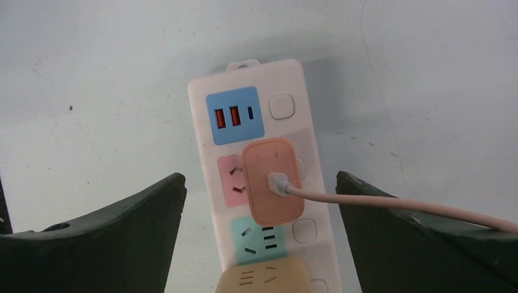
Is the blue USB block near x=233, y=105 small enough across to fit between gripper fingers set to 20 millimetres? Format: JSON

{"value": false}

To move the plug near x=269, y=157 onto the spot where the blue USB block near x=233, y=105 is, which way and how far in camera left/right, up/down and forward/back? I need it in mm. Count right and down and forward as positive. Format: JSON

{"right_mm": -22, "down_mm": -33, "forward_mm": 44}

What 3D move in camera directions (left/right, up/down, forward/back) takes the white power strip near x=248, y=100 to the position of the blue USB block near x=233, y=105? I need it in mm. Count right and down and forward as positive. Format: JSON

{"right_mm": -10, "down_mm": 3, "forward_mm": 0}

